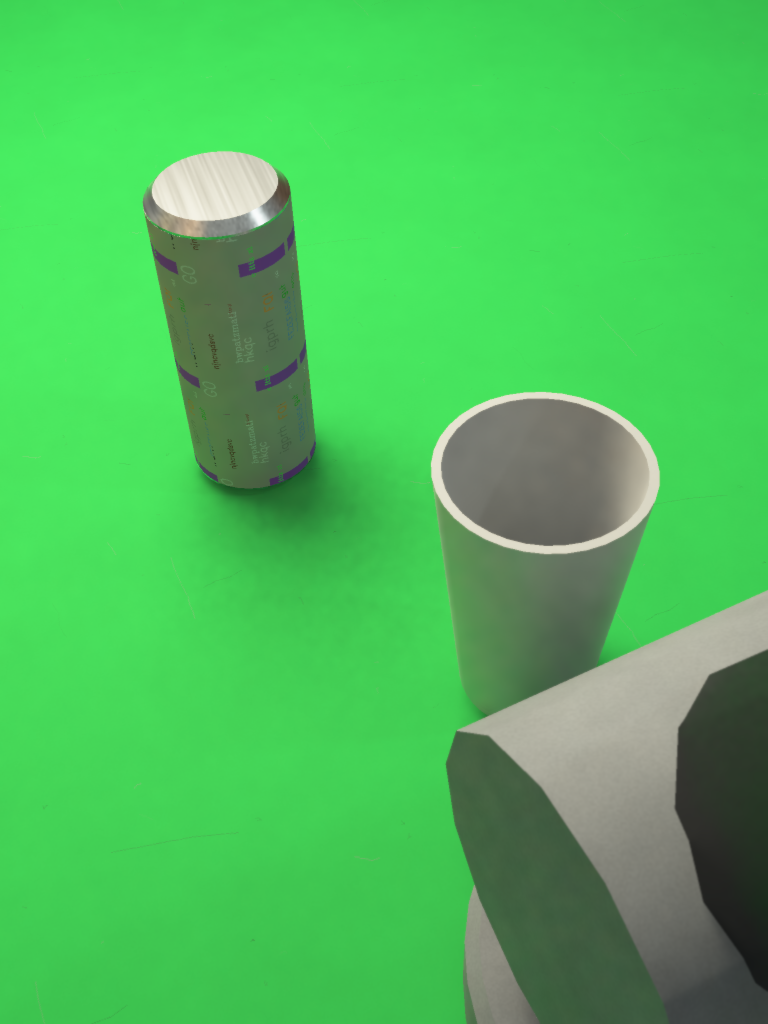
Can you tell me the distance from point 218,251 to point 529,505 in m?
0.140

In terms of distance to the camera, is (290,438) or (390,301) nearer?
(290,438)

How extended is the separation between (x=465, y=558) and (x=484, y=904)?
0.100 meters

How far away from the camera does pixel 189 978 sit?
36.4cm

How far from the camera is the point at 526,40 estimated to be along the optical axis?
0.774 metres

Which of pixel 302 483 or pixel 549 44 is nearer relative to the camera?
pixel 302 483

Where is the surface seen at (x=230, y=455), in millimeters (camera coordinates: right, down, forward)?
(-63, -23, 485)

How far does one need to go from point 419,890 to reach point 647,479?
0.494 feet

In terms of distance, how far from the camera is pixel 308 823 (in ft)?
1.307

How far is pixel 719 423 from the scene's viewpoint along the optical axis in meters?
0.524

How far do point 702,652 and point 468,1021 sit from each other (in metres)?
0.147

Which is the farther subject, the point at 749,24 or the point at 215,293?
the point at 749,24

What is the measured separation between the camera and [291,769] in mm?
413

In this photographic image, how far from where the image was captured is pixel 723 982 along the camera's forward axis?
0.726ft

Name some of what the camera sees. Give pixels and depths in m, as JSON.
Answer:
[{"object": "cup", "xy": [543, 499], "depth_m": 0.408}]

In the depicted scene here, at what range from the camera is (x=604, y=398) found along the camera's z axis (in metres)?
0.537

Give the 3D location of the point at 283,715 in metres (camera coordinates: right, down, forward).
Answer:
(-0.036, 0.074, 0.428)

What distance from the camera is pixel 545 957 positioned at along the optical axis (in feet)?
0.912
